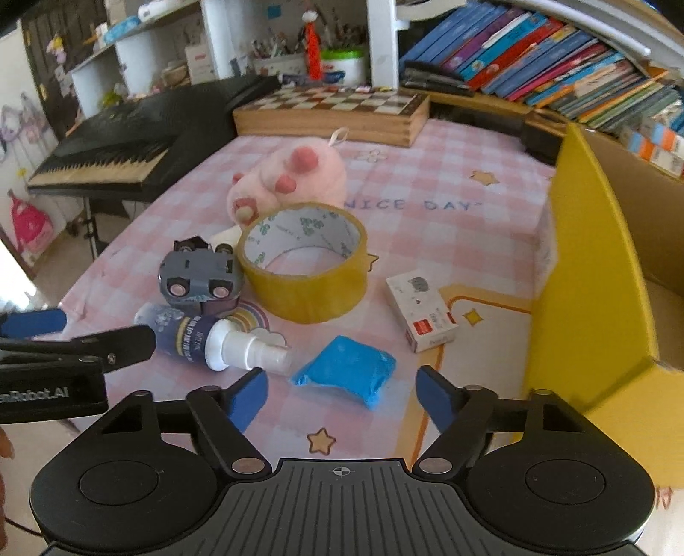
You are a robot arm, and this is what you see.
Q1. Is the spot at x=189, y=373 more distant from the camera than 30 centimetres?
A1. no

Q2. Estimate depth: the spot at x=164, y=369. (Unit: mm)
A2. Maybe 196 millimetres.

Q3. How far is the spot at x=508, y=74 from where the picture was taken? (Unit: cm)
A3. The spot at x=508, y=74 sits about 40.2 centimetres away.

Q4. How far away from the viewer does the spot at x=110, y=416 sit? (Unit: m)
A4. Close to 0.062 metres.

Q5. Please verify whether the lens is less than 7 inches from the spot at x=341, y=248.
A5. no

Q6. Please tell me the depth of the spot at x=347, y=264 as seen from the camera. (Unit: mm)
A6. Approximately 195 millimetres.

